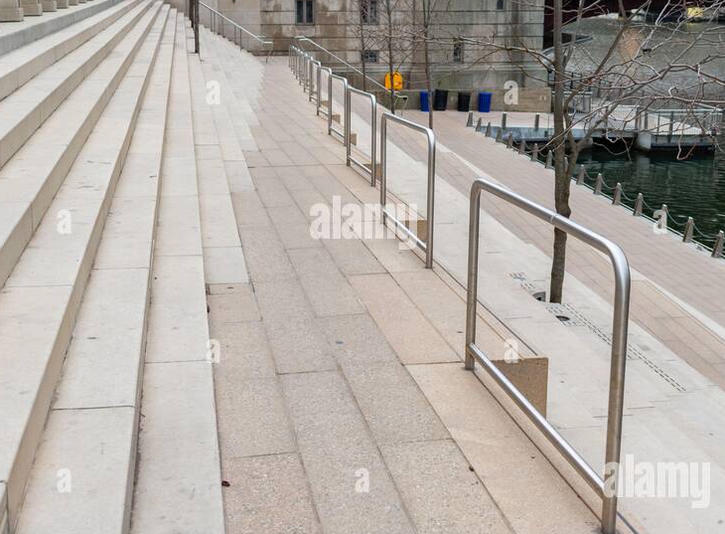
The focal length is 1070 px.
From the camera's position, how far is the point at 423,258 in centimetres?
884

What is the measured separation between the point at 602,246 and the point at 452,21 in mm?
48035

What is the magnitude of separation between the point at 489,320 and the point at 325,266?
2.47 metres

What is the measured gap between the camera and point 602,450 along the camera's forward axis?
201 inches

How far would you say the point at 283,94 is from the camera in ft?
76.9

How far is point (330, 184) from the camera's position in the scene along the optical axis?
12206 mm

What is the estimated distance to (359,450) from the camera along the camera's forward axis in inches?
204

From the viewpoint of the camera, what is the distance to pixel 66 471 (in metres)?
4.25

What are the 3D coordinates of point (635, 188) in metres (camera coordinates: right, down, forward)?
(9.92, -2.85, 38.93)

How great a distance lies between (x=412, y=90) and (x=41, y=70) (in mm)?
37948

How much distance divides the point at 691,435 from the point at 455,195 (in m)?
3.68

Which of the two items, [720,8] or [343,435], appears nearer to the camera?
[343,435]

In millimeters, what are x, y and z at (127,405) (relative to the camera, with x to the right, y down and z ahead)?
(-1084, 637, 4941)

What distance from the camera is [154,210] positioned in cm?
891

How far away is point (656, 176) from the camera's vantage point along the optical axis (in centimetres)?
4143

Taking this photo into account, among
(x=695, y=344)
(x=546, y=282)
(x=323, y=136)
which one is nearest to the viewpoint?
(x=546, y=282)

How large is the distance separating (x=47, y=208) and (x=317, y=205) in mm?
3713

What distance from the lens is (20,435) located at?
4105 millimetres

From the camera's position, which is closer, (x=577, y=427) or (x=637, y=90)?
(x=577, y=427)

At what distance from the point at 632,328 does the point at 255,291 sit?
17.0 ft

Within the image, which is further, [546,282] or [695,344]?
[695,344]

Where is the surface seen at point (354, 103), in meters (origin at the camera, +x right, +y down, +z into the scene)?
(-0.10, -2.01, 13.20)

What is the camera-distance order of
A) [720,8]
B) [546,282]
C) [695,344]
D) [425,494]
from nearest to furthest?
1. [425,494]
2. [546,282]
3. [720,8]
4. [695,344]
